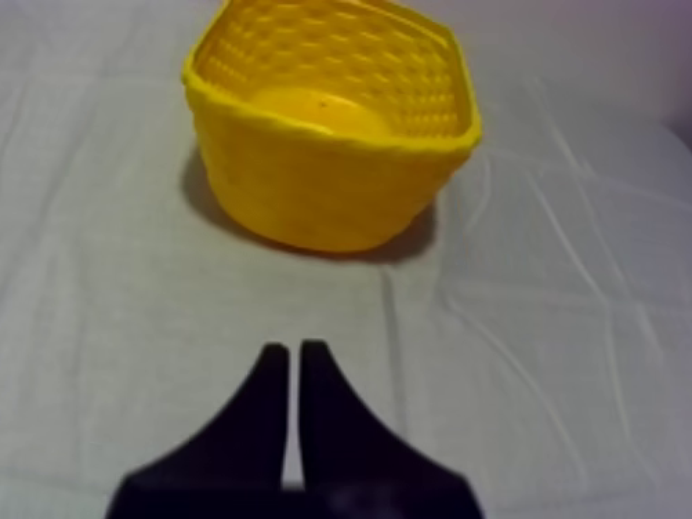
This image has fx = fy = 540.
### The surface at (x=662, y=285): less than 700mm from camera? Write 1 for yes and 0 for no.
1

### How far apart, point to point, are the surface at (x=597, y=478) and the yellow basket at (x=318, y=192)?
about 248mm

### As seen in the photo, which lies farther from the camera: the yellow basket at (x=318, y=192) or the surface at (x=363, y=54)?
the surface at (x=363, y=54)

### how far away is the clothed bench at (x=555, y=318) from the camera in this shot
about 373mm

### Estimate depth: the surface at (x=597, y=478).
about 293mm

### Let me know the depth of the surface at (x=560, y=31).
about 616mm

### From where the camera sits, does the surface at (x=616, y=126) lie nearer than the surface at (x=413, y=95)? Write 1 for yes and 0 for no.
0

